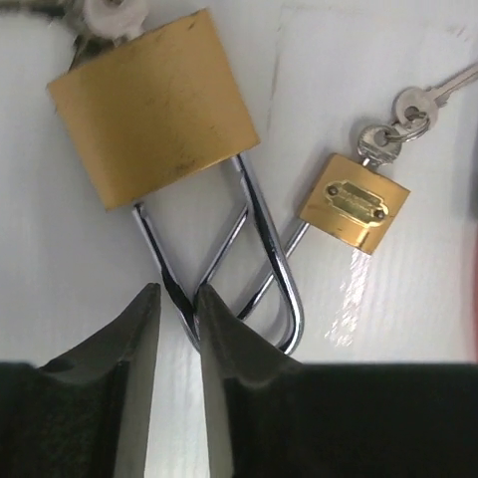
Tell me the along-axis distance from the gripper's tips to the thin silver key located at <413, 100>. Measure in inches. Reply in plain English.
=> The approach-axis offset between the TCP and the thin silver key located at <413, 100> is 1.6 in.
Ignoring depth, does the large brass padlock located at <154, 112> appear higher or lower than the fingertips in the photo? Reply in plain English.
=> In the photo, the large brass padlock located at <154, 112> appears higher than the fingertips.
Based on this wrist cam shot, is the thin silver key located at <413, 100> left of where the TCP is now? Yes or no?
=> no
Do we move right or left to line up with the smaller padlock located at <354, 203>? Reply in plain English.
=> Relative to the gripper, the smaller padlock located at <354, 203> is on the right.
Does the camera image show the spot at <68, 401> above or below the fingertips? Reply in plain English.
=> In the camera image, the spot at <68, 401> is below the fingertips.
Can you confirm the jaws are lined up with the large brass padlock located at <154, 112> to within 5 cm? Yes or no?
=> no
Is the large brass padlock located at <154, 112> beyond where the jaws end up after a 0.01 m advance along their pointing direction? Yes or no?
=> yes
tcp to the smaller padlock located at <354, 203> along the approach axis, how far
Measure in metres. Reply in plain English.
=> Looking down the gripper's axis, the fingertips are behind the smaller padlock located at <354, 203> by 0.012 m.
